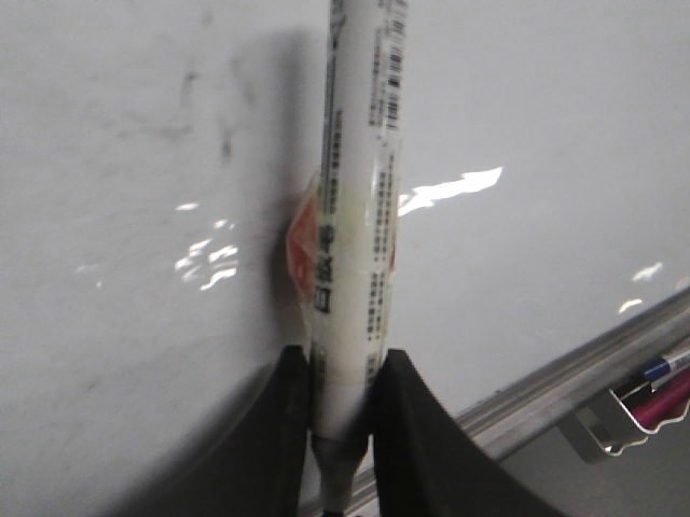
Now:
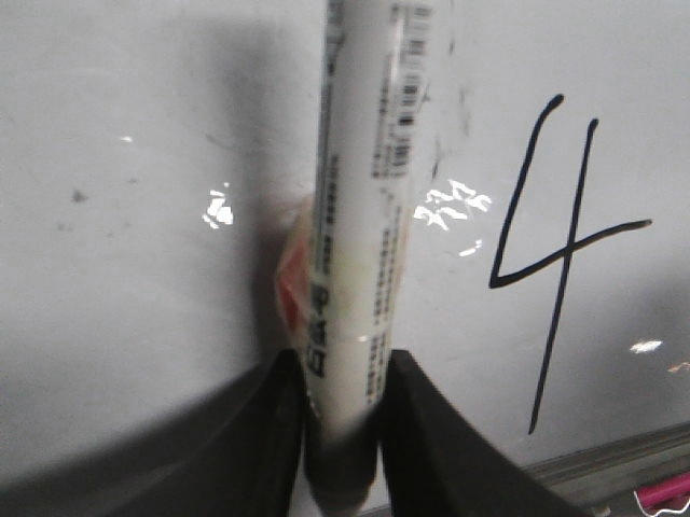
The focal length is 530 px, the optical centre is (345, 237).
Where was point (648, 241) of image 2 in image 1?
[497, 163]
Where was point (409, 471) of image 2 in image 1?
on the gripper
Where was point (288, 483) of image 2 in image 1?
on the gripper
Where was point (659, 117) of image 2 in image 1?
[461, 40]
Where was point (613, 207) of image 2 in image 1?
[445, 139]
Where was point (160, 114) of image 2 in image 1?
out of view
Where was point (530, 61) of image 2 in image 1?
[294, 17]
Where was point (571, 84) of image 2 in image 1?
hidden
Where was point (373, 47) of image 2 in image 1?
moved
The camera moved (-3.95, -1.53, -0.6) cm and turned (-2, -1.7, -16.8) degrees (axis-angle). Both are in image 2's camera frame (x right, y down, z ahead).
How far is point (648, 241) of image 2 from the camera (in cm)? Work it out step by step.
In image 1: (497, 163)
Lens distortion: small
Corrected for the turn = (497, 163) rotated by (2, 1.7, 16.8) degrees = (532, 194)
Shift in x = 532 - 648 = -116 px
Pixels from centre = 532 - 345 = 187 px
Depth = (focal length * move right - pixels from centre * move ahead) / shift = (530 * (-3.95) - 187 * (-0.6)) / (-116) = (-2093.5 - (-112.2)) / (-116) = -1981.3 / (-116) = 17.1 cm
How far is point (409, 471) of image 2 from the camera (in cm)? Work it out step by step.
In image 1: it moves with the camera, so can't triangulate
Estimated depth ≈ 8.6 cm
